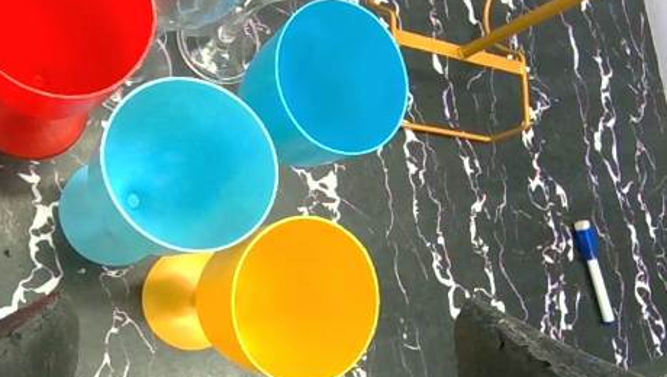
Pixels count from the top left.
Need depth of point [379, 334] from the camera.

About 20.5 inches.

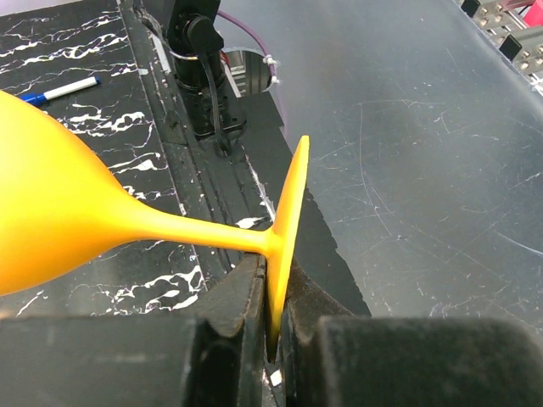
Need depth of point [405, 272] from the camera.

About 15.6 inches.

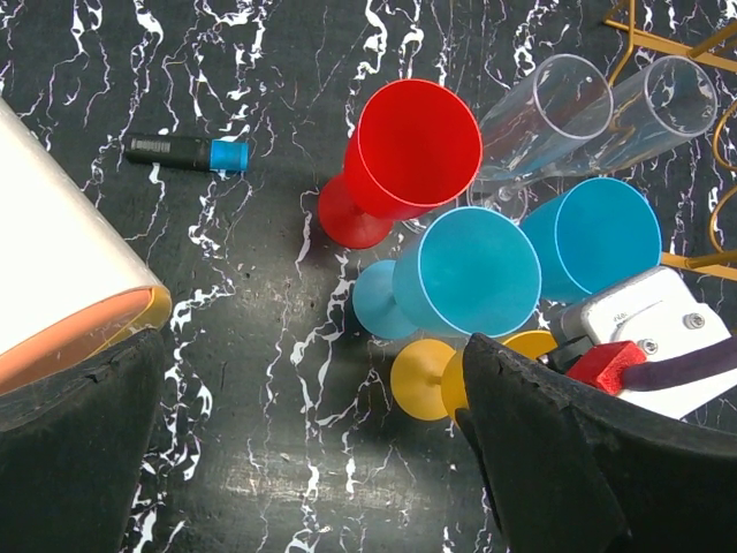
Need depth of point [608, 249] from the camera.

About 15.4 inches.

